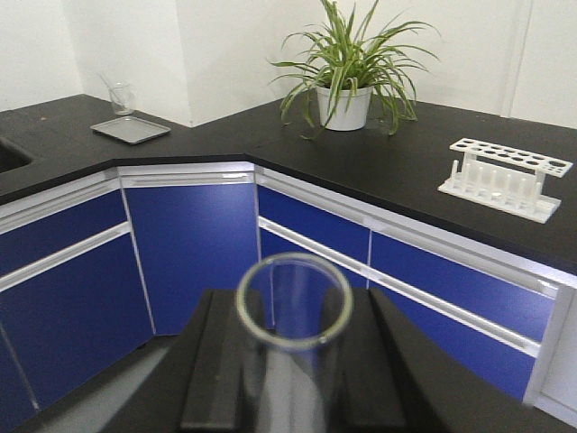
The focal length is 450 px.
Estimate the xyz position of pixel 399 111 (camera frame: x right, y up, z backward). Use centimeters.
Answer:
(36.5, 29.9, -147.0)

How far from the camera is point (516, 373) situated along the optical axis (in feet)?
3.03

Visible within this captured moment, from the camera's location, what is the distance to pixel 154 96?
1468 mm

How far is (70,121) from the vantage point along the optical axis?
1.48 meters

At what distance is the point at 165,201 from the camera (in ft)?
4.23

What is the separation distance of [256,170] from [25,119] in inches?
34.12

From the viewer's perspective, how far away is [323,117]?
1.36m

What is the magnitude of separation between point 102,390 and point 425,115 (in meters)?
1.36

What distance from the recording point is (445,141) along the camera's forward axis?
1248 millimetres

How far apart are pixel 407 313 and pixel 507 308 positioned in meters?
0.24

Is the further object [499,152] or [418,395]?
[499,152]

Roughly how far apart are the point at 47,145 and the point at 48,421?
0.82m

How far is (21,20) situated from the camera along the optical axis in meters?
1.56

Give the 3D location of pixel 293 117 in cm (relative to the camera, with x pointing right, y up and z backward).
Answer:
(1.5, 27.8, -146.7)

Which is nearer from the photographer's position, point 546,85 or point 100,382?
point 546,85

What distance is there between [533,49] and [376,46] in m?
0.46

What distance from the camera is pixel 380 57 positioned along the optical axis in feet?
4.17

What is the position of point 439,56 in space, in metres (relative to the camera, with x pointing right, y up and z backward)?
(0.503, 0.487, -1.497)

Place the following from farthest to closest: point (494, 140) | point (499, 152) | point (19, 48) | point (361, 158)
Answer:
point (19, 48), point (494, 140), point (361, 158), point (499, 152)

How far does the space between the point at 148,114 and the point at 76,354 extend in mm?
792

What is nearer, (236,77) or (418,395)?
(418,395)

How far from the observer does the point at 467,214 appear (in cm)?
89.3

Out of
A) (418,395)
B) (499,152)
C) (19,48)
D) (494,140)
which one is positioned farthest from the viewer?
(19,48)
